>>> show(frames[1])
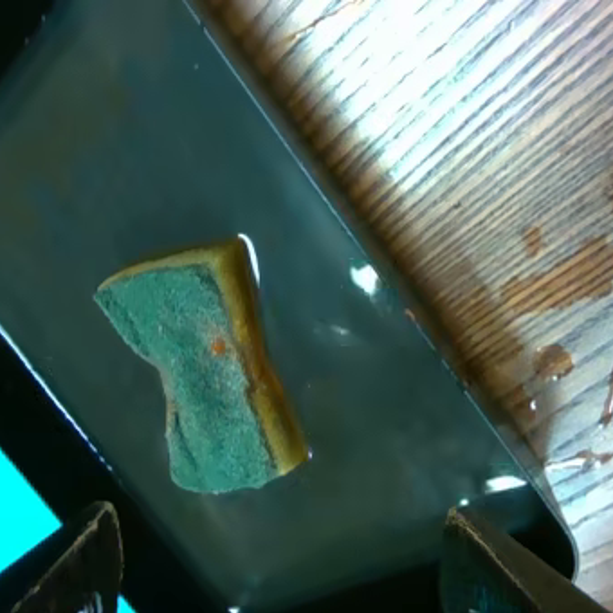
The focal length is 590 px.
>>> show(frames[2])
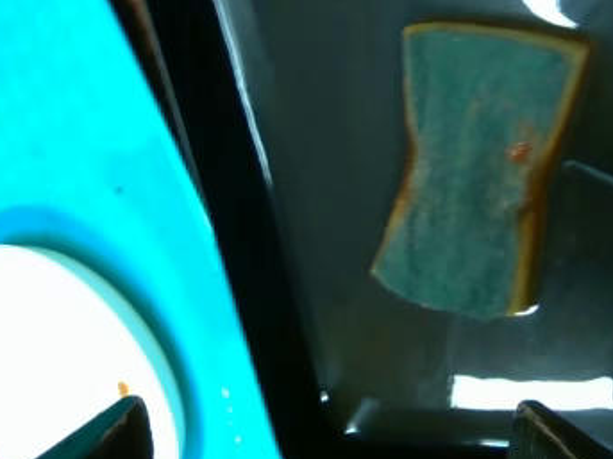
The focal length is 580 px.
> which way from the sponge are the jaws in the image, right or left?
Left.
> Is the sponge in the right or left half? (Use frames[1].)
Left.
